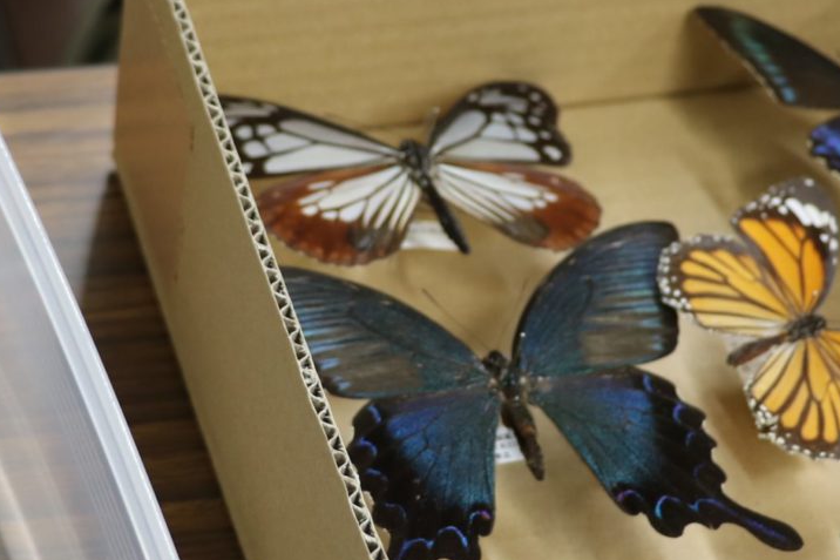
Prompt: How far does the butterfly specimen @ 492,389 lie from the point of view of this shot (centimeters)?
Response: 64.4 centimeters

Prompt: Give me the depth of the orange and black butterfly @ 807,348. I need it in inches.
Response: 26.4 inches

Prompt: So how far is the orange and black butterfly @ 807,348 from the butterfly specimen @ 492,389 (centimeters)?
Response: 8.3 centimeters

